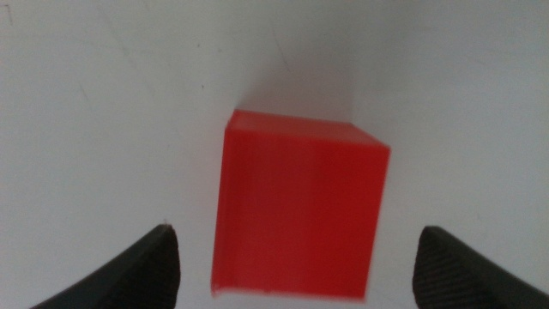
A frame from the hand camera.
(1) What is the projected distance from the fingertips to the red cube along the approach direction?
Solution: 1.6 cm
(2) How far left/right must the TCP travel to sit in line with the red cube?
Solution: 0.3 cm to the right
(3) To have my jaws aim straight at the red cube, which way in my camera view: up or down?
Solution: up
